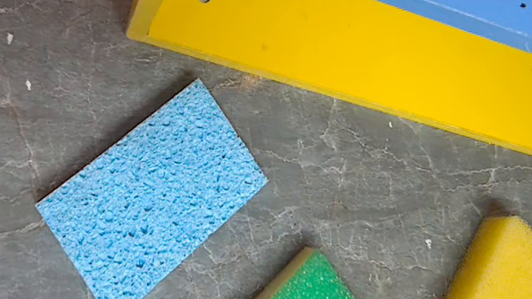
In reality, the blue sponge at (158, 193) is 7.4 cm wide.
The real-world length of the blue sponge at (158, 193) comes to approximately 11.9 cm.
